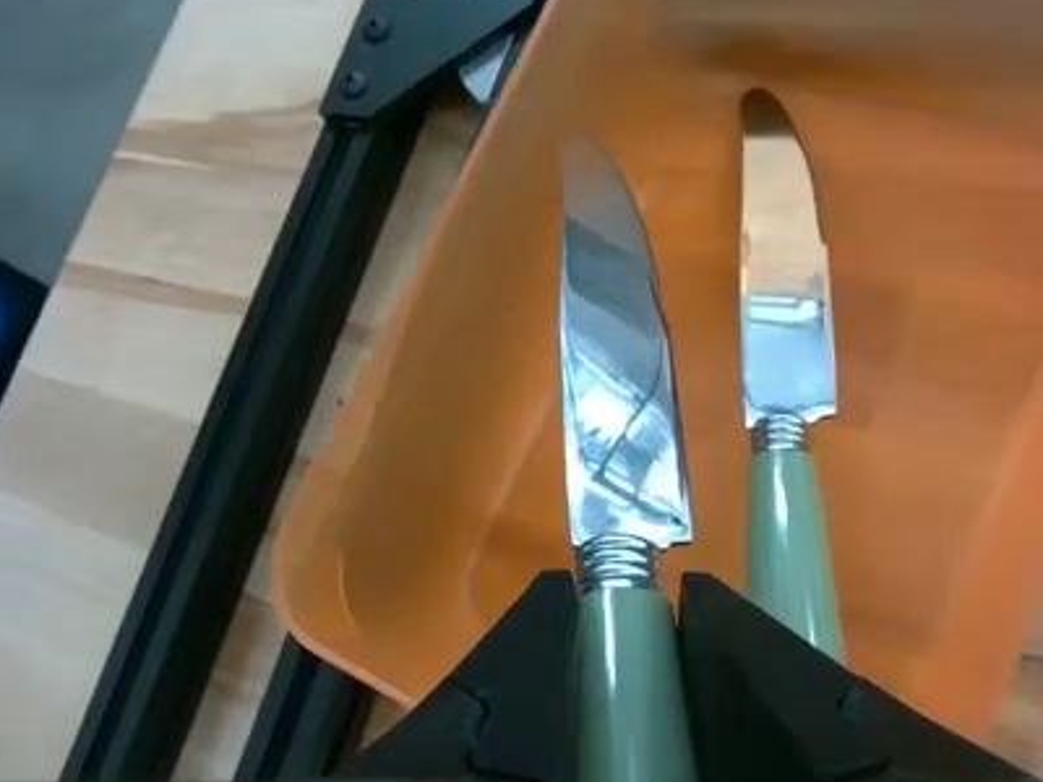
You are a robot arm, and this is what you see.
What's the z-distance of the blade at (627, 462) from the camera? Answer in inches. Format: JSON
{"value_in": 4.1}
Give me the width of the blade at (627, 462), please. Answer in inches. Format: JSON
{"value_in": 0.6}
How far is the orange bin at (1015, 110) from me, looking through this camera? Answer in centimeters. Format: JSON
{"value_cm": 20.0}
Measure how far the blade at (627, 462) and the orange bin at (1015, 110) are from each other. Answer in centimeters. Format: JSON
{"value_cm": 16.3}
